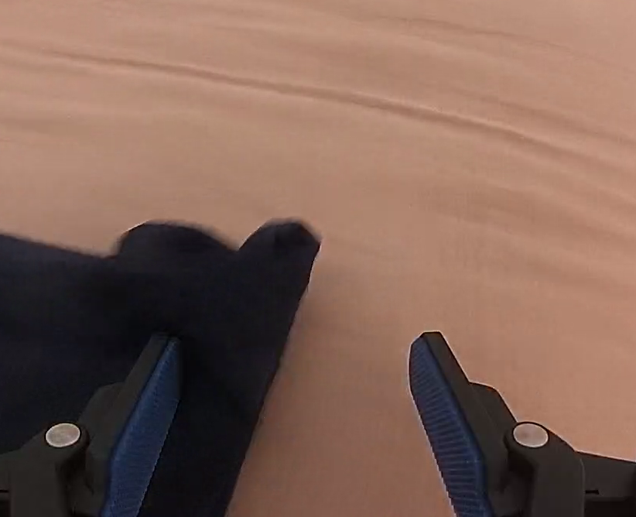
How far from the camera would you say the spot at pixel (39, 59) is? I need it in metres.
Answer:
0.213 metres
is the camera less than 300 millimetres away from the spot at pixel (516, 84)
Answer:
Yes
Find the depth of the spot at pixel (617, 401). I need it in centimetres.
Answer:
13.9 centimetres
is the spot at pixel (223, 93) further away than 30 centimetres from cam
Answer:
No
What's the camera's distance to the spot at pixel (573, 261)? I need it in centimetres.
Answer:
16.0 centimetres
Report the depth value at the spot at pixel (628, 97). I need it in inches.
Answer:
7.6 inches
